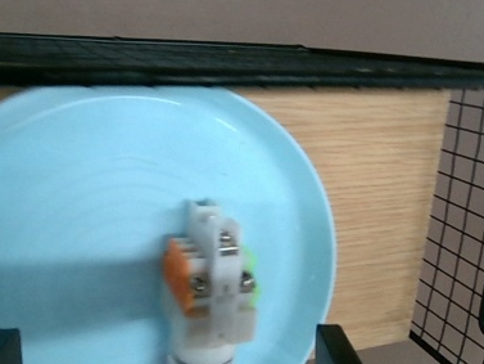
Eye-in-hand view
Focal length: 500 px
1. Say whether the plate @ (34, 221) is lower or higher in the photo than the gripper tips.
higher
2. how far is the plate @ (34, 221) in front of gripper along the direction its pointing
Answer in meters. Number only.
0.038
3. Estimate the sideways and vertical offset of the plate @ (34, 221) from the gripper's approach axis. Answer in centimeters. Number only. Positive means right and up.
[-5.8, 3.0]
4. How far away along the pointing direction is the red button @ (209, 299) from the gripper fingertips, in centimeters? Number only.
5.2
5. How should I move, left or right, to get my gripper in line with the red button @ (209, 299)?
right
